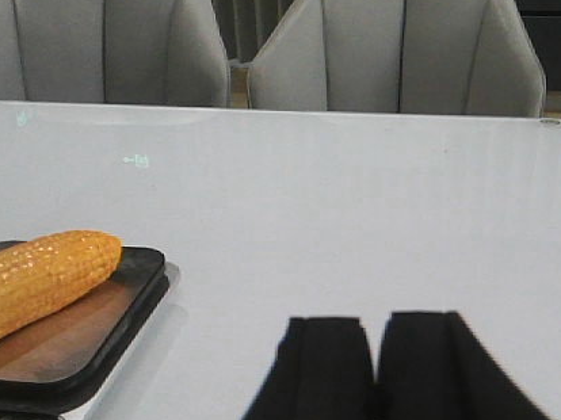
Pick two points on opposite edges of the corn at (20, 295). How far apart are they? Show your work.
Physical size ≈ 4.5 cm
Edges: (0, 250), (32, 321)
Size in the image = √((32 − 0)² + (321 − 250)²) = 78 px
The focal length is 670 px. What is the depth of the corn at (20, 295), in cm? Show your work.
Depth = focal length × physical size ÷ size in the image = 670 × 4.5 ÷ 78 = 38.7 cm
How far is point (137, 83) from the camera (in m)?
1.190
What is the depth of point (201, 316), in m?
0.457
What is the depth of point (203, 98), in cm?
110.8
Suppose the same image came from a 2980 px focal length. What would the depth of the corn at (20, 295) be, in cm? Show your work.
Depth = focal length × physical size ÷ size in the image = 2980 × 4.5 ÷ 78 = 171.9 cm
